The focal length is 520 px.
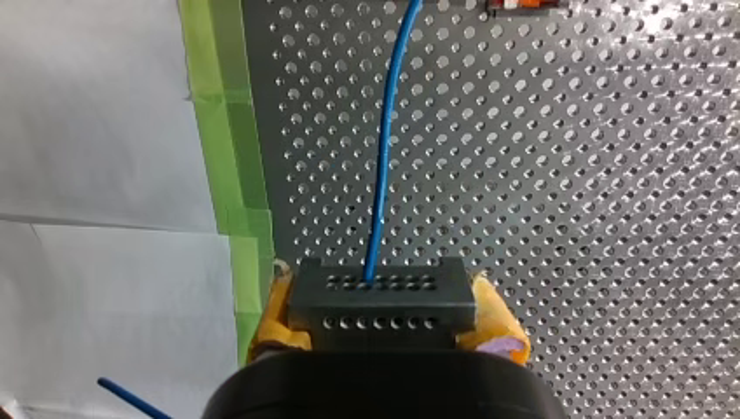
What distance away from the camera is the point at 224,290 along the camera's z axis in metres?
0.505

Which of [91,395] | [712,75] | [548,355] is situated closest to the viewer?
[712,75]

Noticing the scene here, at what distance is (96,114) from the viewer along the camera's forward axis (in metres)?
0.454

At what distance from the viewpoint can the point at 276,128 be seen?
439mm

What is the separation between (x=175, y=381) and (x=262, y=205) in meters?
0.235

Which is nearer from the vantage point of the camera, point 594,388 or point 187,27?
point 187,27

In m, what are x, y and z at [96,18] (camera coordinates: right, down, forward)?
(-0.221, -0.165, 0.422)

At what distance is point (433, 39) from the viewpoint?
401 mm

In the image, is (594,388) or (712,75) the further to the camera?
(594,388)

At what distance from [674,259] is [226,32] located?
0.415 m

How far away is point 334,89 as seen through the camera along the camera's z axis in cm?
42.3

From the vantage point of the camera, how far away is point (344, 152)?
1.446ft

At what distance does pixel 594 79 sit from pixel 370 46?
172 millimetres

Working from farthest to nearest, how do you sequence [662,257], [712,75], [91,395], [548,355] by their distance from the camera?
[91,395] → [548,355] → [662,257] → [712,75]

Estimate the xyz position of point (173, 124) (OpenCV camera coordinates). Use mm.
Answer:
(-169, -84, 448)

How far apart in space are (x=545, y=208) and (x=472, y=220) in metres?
0.061

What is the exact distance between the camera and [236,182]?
1.511 feet

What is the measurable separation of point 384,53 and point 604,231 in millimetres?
235

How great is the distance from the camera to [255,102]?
0.432 meters

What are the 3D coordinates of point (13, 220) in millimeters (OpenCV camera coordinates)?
(-346, -3, 508)

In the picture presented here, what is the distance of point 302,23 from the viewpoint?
1.333 ft

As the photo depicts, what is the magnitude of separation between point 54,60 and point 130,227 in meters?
0.155

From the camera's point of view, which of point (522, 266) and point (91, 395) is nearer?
point (522, 266)
